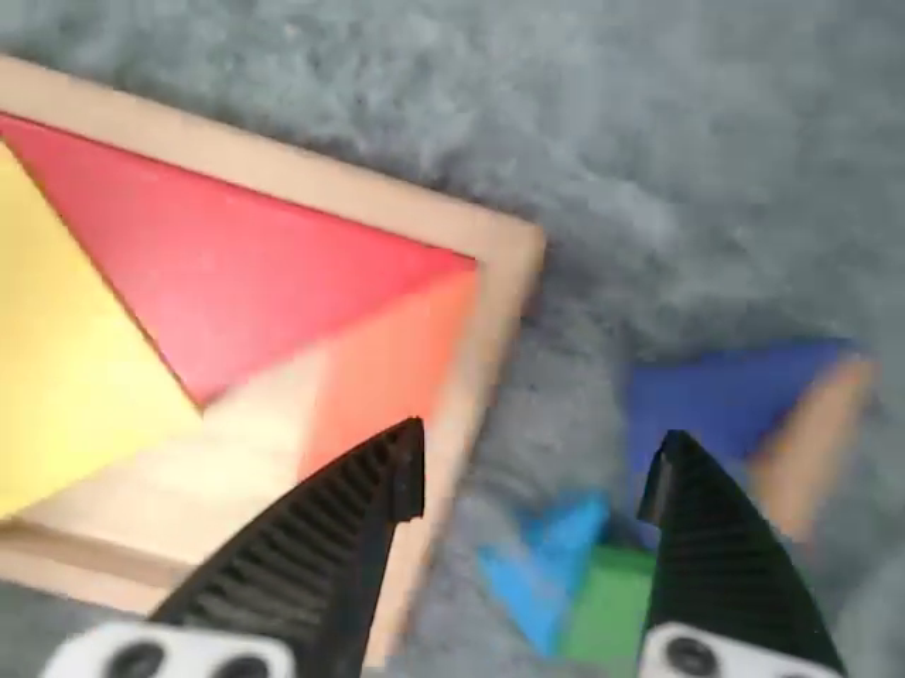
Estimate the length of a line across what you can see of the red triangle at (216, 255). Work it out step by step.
Actual span ≈ 4.5 cm
Edge pixels: (179, 377), (238, 186)
Span in the image = √((238 - 179)² + (377 - 186)²) = 200 px
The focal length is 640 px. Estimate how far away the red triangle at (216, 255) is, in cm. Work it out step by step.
Distance from the camera = focal length × actual span / span in the image = 640 × 4.5 / 200 = 14.4 cm
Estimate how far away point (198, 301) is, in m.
0.136
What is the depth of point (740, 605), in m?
0.081
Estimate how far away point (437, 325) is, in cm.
13.6
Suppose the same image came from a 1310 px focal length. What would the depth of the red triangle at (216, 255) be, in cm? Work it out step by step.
Distance from the camera = focal length × actual span / span in the image = 1310 × 4.5 / 200 = 29.5 cm
